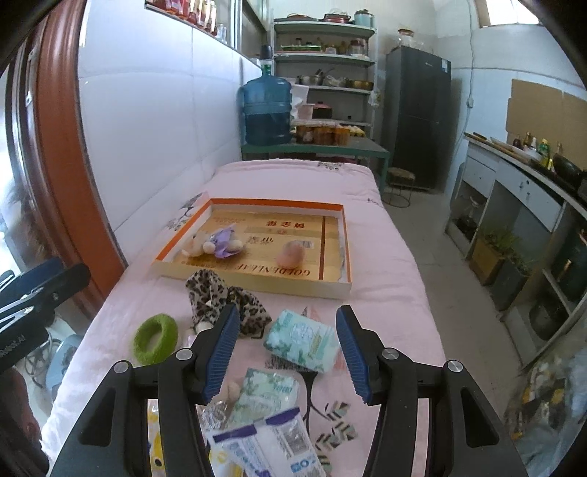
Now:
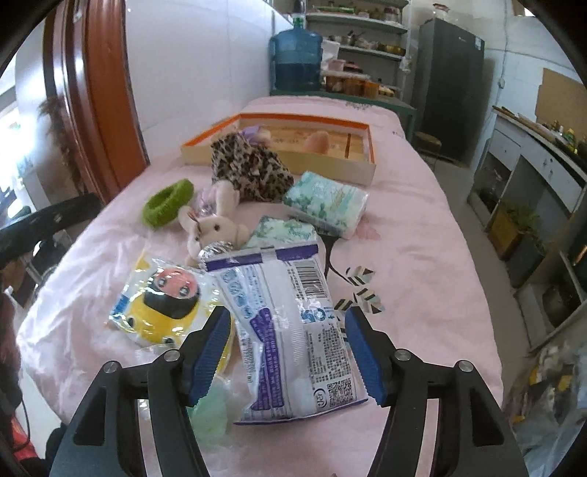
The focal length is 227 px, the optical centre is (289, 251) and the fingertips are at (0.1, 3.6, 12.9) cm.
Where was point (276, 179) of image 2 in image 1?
[254, 320]
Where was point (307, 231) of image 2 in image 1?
[289, 384]
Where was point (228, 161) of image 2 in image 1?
[206, 301]
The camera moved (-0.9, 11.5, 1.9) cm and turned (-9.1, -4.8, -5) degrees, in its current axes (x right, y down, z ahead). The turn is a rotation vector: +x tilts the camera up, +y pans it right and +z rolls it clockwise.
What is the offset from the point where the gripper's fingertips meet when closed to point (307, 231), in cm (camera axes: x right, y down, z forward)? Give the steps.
Same point in image 1: (289, 384)
Lens distortion: too large to triangulate
Estimated depth: about 19.2 cm
Right of the camera = (x - centre x) * depth / focal length = (307 - 289) * 19.2 / 227 = 1.5 cm
Down from the camera = (y - centre y) * depth / focal length = (231 - 251) * 19.2 / 227 = -1.7 cm
Offset = (right, down, depth) - fingertips = (1.5, -1.7, 19.2) - (0.1, 3.6, 12.9) = (1.4, -5.3, 6.3) cm
If I closed now, would that point be between the fingertips? no
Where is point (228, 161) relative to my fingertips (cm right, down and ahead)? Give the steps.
Same point in image 1: (206, 301)
Lens distortion: too large to triangulate
Estimated depth: about 24.0 cm
Right of the camera: about -7.0 cm
Down from the camera: about -10.3 cm
Offset = (right, down, depth) - fingertips = (-7.0, -10.3, 24.0) - (0.1, 3.6, 12.9) = (-7.1, -13.9, 11.1) cm
If I closed now, would that point be between the fingertips? no
